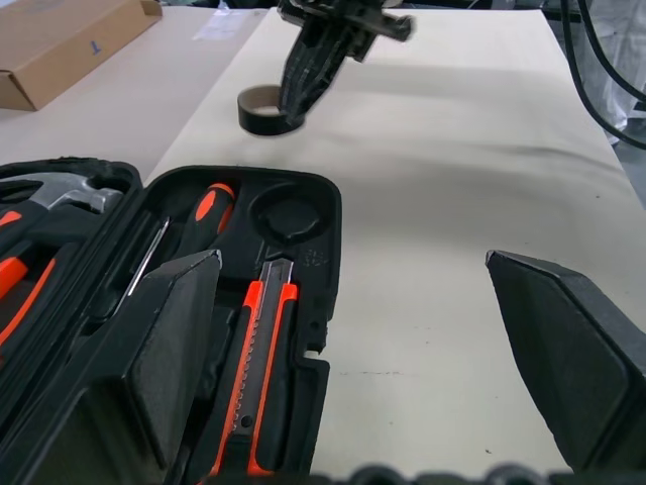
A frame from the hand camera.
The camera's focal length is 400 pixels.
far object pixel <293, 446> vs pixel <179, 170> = Pixel <179, 170>
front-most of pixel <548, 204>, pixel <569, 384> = Pixel <569, 384>
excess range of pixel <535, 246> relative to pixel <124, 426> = 20.2 cm
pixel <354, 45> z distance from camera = 28.2 cm
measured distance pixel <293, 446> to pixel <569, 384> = 13.2 cm
